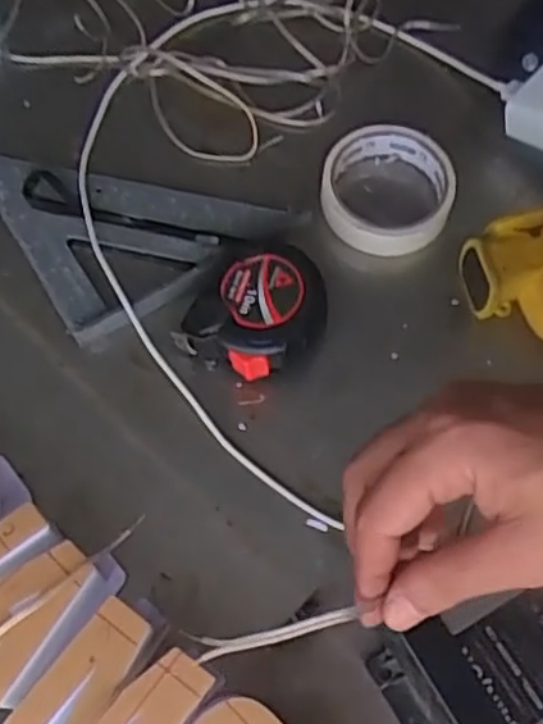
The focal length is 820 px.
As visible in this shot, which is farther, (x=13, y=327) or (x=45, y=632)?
(x=13, y=327)

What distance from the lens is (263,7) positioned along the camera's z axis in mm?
653

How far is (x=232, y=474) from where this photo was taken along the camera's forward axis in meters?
0.50

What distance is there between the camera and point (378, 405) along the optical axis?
534 millimetres

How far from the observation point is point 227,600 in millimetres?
471

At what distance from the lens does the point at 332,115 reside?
624mm

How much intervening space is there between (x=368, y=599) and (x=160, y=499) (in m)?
0.22

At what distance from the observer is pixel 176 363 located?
0.53 m

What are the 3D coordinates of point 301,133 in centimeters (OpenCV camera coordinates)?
(2.3, -16.9, 62.7)

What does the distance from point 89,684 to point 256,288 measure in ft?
0.82

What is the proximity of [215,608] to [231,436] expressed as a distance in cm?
10.6

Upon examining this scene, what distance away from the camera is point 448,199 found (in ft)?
1.85

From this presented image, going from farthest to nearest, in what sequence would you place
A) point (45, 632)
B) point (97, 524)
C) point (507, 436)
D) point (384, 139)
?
point (384, 139), point (97, 524), point (45, 632), point (507, 436)

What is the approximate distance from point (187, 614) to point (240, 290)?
7.88 inches

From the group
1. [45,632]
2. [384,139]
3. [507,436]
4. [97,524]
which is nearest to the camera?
[507,436]

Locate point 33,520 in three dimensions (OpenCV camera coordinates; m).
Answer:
(-0.131, 0.087, 0.446)

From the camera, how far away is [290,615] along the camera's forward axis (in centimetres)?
46.6

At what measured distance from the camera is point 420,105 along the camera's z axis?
0.64 meters

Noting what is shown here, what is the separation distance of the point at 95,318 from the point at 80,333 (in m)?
0.01

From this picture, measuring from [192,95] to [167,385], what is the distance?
0.784 feet

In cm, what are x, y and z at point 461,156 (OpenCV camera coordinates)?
(14.1, -15.1, 62.0)

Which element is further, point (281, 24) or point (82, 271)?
point (281, 24)
